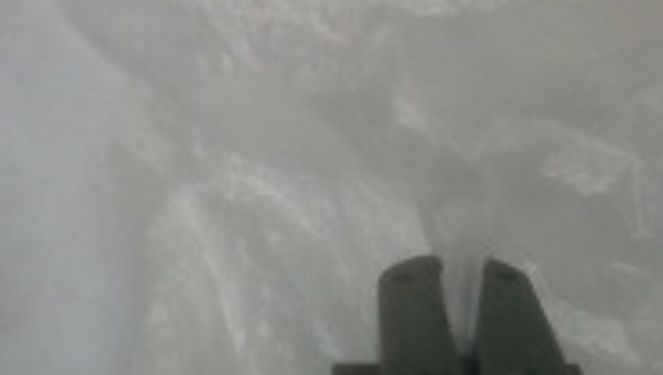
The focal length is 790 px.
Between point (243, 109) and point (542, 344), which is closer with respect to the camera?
point (542, 344)

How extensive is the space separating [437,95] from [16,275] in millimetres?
80

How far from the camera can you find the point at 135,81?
14.3cm

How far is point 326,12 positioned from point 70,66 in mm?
49

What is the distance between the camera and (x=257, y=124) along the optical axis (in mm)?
139

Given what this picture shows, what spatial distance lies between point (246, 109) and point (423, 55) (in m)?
0.033

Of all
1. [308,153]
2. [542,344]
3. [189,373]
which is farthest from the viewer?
[308,153]

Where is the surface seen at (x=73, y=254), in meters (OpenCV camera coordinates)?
(-0.045, 0.012, 0.139)

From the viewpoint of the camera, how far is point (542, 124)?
138mm

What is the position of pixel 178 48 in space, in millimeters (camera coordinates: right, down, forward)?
(-27, -24, 144)

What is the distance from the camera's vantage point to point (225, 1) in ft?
0.485

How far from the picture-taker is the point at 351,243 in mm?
129

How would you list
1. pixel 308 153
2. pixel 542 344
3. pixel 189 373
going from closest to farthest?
pixel 542 344 → pixel 189 373 → pixel 308 153

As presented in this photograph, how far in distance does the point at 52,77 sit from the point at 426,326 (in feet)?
0.313

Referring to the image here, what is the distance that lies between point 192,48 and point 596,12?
0.074 m

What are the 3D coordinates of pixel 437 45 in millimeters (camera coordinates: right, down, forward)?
(19, -25, 143)

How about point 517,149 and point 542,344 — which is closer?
point 542,344

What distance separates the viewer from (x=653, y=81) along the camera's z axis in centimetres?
14.2

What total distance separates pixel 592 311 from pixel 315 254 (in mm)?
48

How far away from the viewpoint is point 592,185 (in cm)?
13.4

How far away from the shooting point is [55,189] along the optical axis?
143mm

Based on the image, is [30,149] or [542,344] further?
[30,149]

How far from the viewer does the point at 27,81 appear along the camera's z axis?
0.151 meters
